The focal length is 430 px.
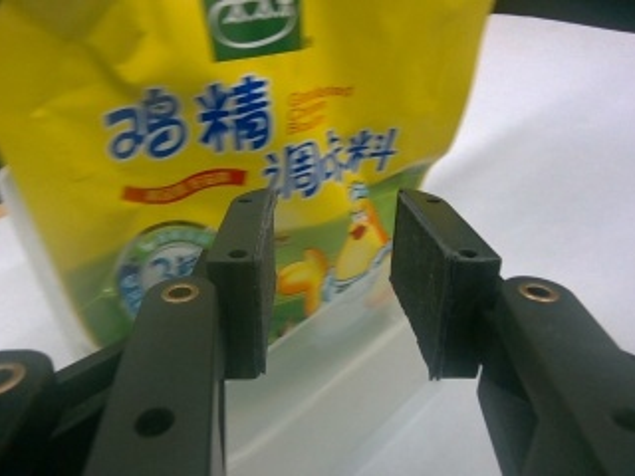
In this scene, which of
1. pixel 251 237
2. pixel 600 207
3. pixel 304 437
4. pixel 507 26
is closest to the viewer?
pixel 251 237

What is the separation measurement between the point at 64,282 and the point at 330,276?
0.095 metres

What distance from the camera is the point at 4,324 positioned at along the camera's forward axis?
0.272m

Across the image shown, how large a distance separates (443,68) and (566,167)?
0.780 ft

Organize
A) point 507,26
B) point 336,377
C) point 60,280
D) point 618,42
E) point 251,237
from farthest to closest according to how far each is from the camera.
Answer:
point 507,26
point 618,42
point 336,377
point 60,280
point 251,237

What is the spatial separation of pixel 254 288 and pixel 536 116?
0.409 m

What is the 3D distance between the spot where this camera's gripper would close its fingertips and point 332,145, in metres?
0.051

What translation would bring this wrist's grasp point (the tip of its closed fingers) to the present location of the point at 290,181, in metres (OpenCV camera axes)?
(-0.011, -0.015, 0.040)

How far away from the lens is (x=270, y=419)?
0.675 feet

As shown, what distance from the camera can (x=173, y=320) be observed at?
6.9 cm

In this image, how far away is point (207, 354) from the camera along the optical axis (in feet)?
0.205

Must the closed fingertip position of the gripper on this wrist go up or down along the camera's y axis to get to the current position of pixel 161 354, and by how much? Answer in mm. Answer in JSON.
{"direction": "down", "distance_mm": 21}

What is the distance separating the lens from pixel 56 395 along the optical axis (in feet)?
0.203

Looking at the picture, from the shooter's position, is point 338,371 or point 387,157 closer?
point 387,157

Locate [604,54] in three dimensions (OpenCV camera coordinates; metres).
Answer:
(0.330, -0.211, 0.500)

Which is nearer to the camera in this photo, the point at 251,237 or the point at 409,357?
the point at 251,237

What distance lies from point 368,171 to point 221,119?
0.060 m

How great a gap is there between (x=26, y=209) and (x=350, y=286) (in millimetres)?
119

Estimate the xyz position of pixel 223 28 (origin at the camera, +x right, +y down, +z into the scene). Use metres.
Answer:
(-0.026, -0.059, 0.120)

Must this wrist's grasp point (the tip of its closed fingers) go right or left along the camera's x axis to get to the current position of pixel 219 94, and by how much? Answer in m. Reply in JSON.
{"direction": "left", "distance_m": 0.032}

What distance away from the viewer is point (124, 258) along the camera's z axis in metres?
0.145

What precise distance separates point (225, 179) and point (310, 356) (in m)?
0.122

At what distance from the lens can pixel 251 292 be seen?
82 millimetres

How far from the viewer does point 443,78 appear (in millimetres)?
157

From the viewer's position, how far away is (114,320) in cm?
15.1

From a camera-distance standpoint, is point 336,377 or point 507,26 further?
point 507,26

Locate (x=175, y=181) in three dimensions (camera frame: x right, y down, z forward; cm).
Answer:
(-4.7, -1.9, 14.0)
